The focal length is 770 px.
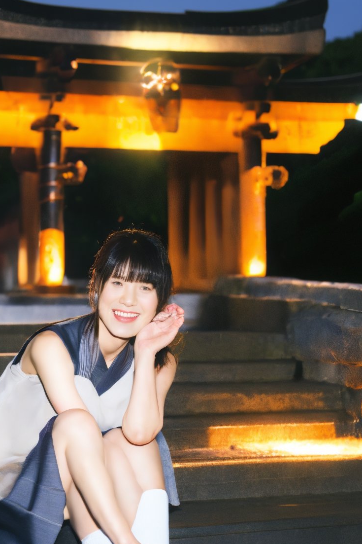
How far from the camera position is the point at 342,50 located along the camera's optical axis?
17.4 m

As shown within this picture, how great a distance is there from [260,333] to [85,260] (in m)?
10.8

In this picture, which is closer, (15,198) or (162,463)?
(162,463)

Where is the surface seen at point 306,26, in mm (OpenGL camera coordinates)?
(1316, 2573, -8270)

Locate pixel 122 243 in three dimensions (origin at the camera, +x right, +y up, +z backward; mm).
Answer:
(-202, 98, -2658)

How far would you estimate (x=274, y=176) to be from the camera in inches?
339

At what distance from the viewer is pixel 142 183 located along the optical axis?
52.0ft

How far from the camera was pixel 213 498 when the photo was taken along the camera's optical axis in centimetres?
342

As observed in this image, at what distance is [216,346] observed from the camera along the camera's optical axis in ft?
16.6

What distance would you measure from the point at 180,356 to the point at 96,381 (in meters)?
2.26

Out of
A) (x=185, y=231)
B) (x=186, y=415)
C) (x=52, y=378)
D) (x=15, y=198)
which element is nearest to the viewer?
(x=52, y=378)

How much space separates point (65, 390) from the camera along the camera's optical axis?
2504 millimetres

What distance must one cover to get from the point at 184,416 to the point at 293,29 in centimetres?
538

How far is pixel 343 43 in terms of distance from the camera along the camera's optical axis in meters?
17.6

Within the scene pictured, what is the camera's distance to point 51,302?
7.22 meters

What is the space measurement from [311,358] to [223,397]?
78cm

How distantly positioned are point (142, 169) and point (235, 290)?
31.8 feet

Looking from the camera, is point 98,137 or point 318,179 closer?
point 98,137

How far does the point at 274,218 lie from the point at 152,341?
31.2 ft

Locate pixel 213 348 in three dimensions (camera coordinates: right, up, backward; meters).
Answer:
(0.21, -0.50, -5.05)

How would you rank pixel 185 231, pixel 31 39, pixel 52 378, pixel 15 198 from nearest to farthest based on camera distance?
pixel 52 378 → pixel 31 39 → pixel 185 231 → pixel 15 198

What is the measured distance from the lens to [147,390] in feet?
8.48

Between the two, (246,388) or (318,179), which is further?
(318,179)
